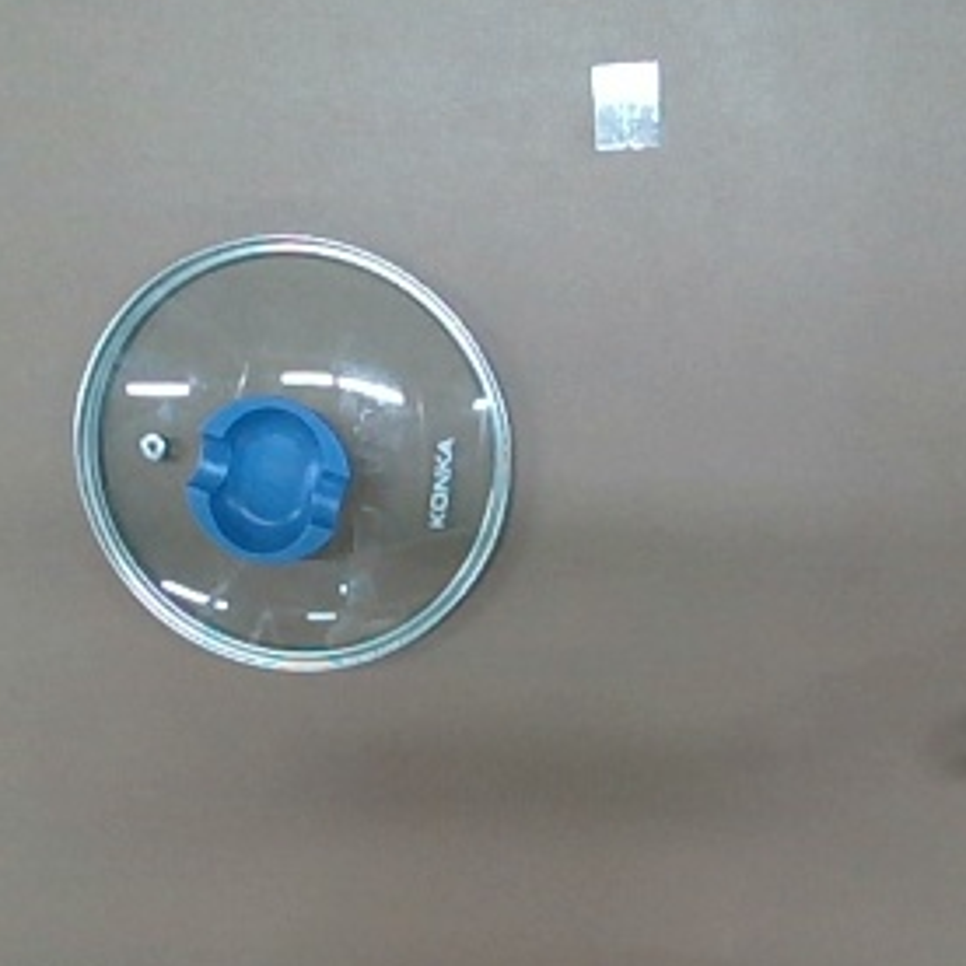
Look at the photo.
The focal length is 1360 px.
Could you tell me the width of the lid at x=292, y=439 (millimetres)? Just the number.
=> 170
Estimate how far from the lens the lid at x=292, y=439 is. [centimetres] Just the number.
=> 48.8
